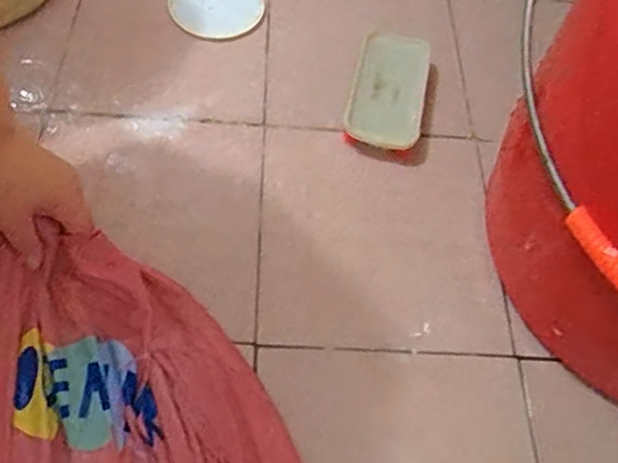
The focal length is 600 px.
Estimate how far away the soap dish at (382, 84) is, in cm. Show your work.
Opposite edges: (399, 34), (377, 148)
Actual size ≈ 11.3 cm
Apparent size = √((399 − 377)² + (148 − 34)²) = 116 px
Depth = focal length × actual size ÷ apparent size = 600 × 11.3 ÷ 116 = 58.4 cm
